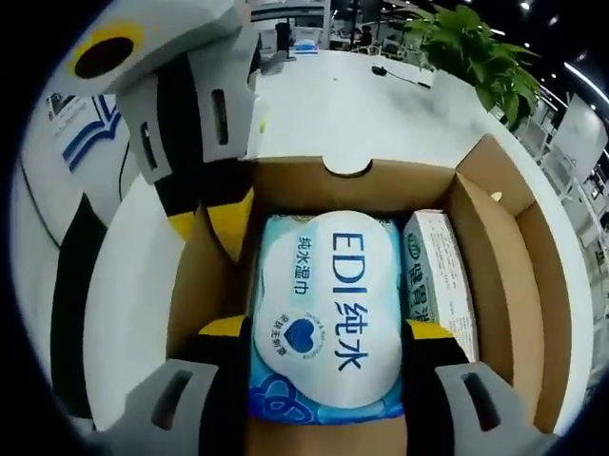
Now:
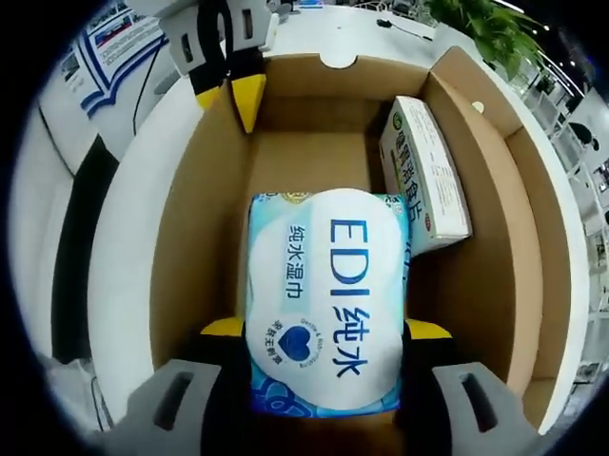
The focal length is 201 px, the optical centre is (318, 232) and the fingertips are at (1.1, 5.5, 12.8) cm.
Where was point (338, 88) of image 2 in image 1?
[347, 196]
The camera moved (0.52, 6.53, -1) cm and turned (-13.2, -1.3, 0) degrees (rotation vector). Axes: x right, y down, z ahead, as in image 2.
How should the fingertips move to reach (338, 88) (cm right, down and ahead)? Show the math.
In image 1: (347, 196)
Lens distortion: too large to triangulate
Depth: about 13.4 cm
Right of the camera: about 1.6 cm
Down from the camera: about -11.8 cm
Offset = (right, down, depth) - fingertips = (1.6, -11.8, 13.4) - (1.1, 5.5, 12.8) = (0.5, -17.3, 0.6) cm
Between the fingers? no
